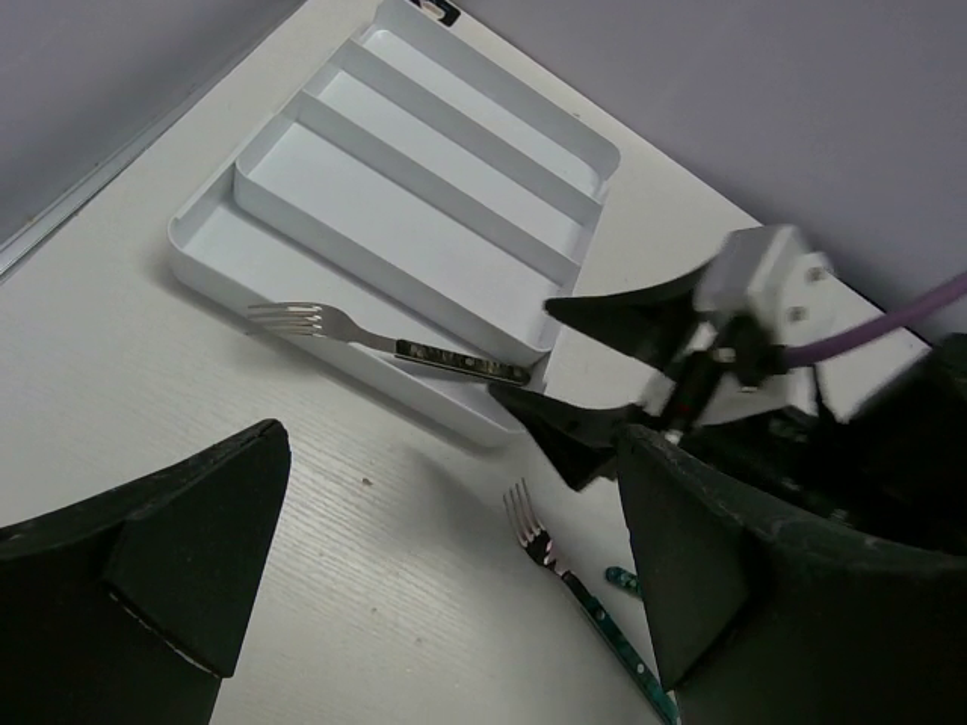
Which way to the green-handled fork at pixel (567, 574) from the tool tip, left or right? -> Easy: right.
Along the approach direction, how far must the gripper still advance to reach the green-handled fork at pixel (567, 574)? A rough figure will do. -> 0.07 metres.
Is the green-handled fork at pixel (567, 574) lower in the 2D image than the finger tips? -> Yes.
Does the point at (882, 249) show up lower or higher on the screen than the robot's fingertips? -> The point at (882, 249) is higher in the picture.
